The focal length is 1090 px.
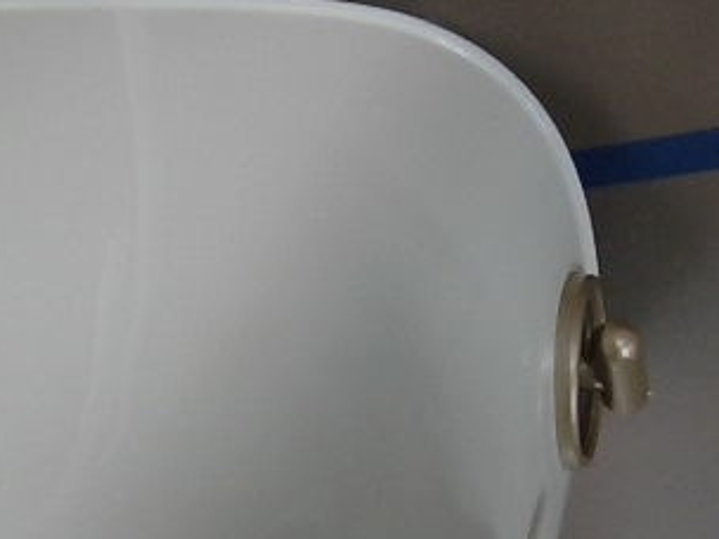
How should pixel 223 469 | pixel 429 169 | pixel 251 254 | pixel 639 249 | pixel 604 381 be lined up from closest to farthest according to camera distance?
pixel 223 469 < pixel 251 254 < pixel 429 169 < pixel 604 381 < pixel 639 249

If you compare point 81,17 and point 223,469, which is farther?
point 81,17

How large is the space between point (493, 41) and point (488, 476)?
0.308ft

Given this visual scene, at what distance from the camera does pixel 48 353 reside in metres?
0.149

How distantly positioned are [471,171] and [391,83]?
0.068 feet

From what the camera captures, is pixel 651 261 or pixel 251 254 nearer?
pixel 251 254

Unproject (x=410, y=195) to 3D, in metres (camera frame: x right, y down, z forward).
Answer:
(0.008, -0.012, 0.179)

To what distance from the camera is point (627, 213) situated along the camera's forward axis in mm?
238

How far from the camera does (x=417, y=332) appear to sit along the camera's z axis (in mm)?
167

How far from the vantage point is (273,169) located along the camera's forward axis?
17.4 cm

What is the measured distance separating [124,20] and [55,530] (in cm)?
11.4

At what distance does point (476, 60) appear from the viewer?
0.669 ft

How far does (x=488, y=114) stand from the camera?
0.654 feet

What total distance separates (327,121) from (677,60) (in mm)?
76

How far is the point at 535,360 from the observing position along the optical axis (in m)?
0.194

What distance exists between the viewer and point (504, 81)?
205 millimetres

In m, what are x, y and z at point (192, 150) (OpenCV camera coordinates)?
(-0.026, -0.019, 0.179)

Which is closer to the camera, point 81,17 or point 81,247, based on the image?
point 81,247

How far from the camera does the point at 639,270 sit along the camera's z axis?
24.7cm

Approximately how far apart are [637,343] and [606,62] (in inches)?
2.29

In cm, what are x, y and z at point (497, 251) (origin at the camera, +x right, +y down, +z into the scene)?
(2.4, -0.3, 18.9)

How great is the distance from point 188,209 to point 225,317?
0.078 ft

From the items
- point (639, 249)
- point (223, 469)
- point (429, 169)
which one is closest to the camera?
point (223, 469)
